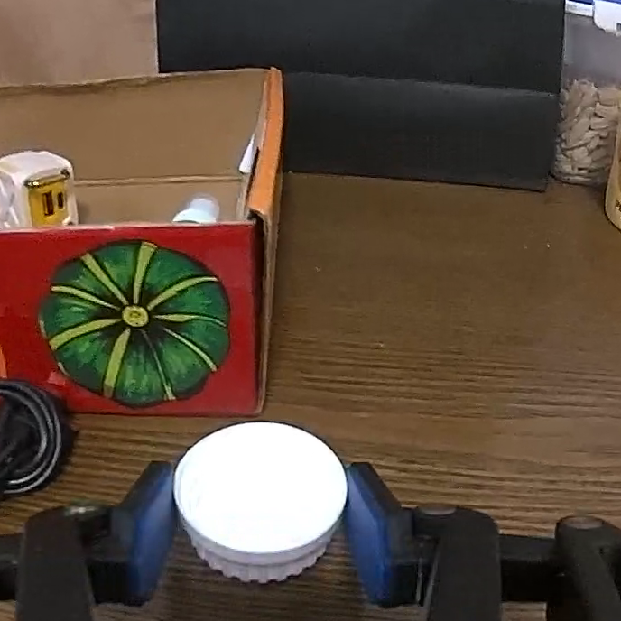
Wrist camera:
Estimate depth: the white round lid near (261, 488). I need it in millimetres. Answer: Looks like 130 millimetres.
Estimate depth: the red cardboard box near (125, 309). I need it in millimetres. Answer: Looks like 195 millimetres.
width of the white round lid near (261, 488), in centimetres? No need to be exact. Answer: Roughly 3 centimetres.
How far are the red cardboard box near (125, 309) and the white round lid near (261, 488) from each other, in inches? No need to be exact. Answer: About 3 inches.
